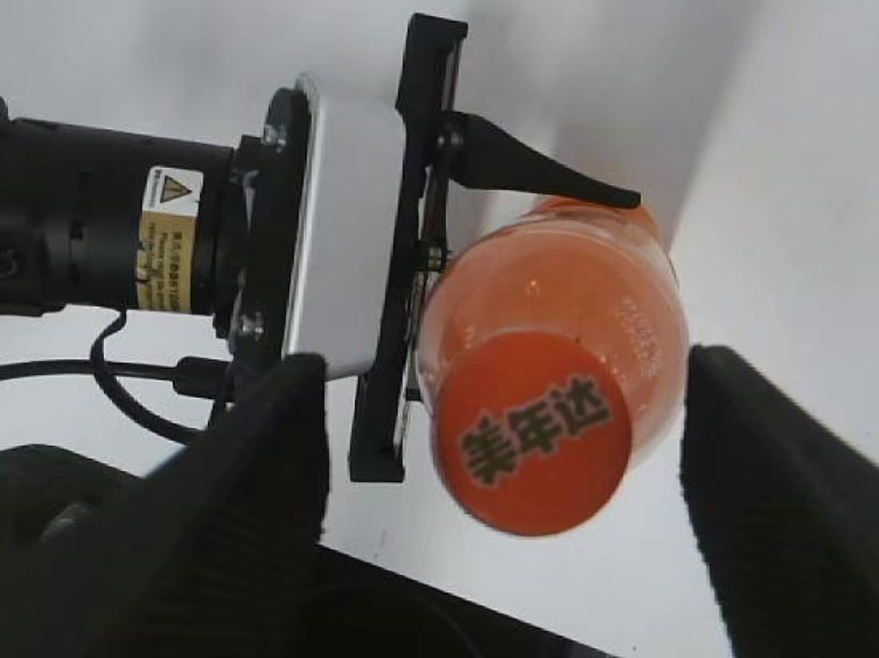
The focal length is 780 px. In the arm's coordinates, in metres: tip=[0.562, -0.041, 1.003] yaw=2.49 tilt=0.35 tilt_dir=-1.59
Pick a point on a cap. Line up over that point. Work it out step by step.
Cap: pixel (532, 460)
Spot straight below the gripper: (507, 409)
Offset right in the image ~ 0.006 m
Offset up in the image ~ -0.004 m
Image right, in the arm's axes = (cos(yaw), sin(yaw)) = (cos(2.49), sin(2.49)) = (-0.795, 0.606)
Image up, in the arm's axes = (-sin(yaw), cos(yaw)) = (-0.606, -0.795)
Move = offset right * image right + offset up * image up = 0.006 * (-0.795, 0.606) + (-0.004) * (-0.606, -0.795) = (-0.002, 0.007) m
Target = tip + move = (0.562, -0.041) + (-0.002, 0.007) = (0.560, -0.034) m
Length of the move = sqrt((-0.002)**2 + 0.007**2) = 0.007 m
Lined up already (within 0.02 m)? 0.007 < 0.02, so yes
